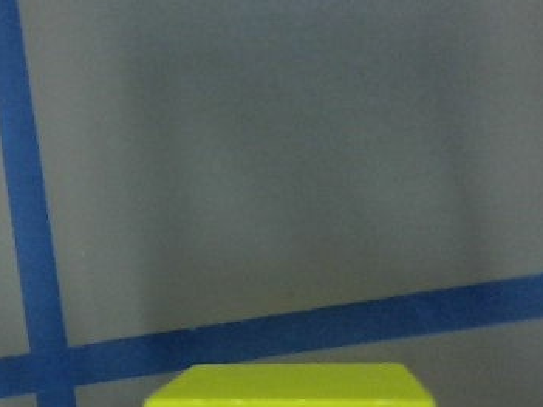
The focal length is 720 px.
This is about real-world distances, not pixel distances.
So how far is the point at (146, 245) from the point at (458, 189)? Roughly is fine. Answer in a sentence. Answer: From the point at (146, 245) to the point at (458, 189) it is 3 in.
Give me the depth of the point at (370, 406). Roughly is fine. Answer in a sentence. Answer: The depth of the point at (370, 406) is 5 in.
Any idea how far the point at (370, 406) is from the point at (334, 344)? Roughly is fine. Answer in a sentence. Answer: The segment joining the point at (370, 406) and the point at (334, 344) has a length of 2 in.
depth from camera for the point at (387, 271)
Roughly is fine. Answer in a sentence. Answer: The camera sees the point at (387, 271) at a depth of 7 in.
How far away from the viewer does the point at (458, 189) sit? Roughly is fine. Answer in a sentence. Answer: The distance from the camera to the point at (458, 189) is 7 in.
